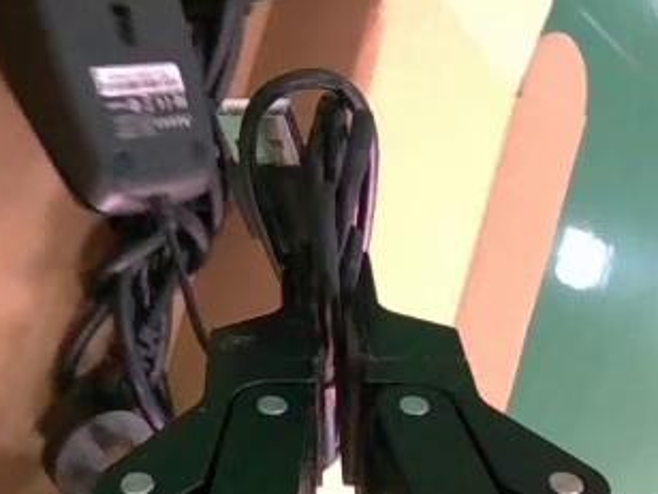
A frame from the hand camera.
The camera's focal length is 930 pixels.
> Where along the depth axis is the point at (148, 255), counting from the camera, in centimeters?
31.3 cm
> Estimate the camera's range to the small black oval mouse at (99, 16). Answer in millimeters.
265 mm
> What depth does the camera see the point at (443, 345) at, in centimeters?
13.2 cm
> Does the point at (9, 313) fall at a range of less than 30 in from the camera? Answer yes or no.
yes
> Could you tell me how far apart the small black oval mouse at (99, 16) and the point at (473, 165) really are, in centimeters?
23.2 cm
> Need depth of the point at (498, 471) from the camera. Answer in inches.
4.1 in
